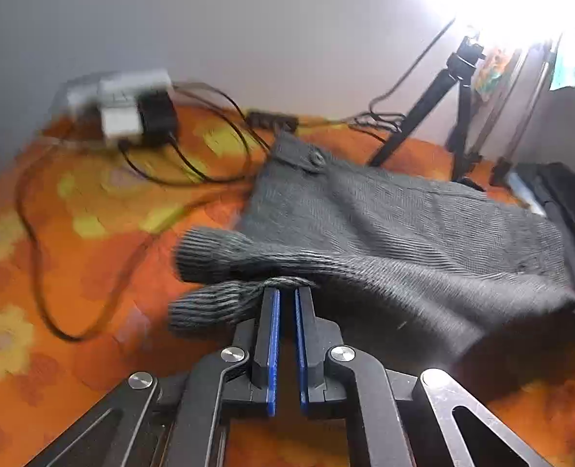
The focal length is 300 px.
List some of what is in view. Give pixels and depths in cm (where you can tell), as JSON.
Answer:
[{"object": "orange flowered bedspread", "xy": [25, 285]}, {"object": "black tripod", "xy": [428, 97], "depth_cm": 25.9}]

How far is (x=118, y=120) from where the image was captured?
28.2 centimetres

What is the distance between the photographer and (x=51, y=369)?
144mm

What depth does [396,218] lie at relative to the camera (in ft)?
0.861

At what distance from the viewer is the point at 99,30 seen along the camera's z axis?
0.908 ft

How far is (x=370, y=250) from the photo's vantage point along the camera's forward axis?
235 millimetres

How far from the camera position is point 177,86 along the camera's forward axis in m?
0.362

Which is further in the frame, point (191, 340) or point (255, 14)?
point (255, 14)

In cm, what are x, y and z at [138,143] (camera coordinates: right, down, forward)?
(-17.4, -10.3, 30.4)

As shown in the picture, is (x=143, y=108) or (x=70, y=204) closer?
(x=70, y=204)

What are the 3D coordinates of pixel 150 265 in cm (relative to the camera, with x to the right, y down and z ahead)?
(-10.9, 2.7, 21.9)

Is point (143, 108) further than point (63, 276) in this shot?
Yes

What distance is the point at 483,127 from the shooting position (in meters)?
0.343

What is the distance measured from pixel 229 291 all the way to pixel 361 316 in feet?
0.190

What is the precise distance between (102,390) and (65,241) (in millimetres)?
141

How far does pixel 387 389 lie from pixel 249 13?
1.297ft

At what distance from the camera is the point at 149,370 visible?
0.548 feet

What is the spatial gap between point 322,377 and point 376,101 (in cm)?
42.5
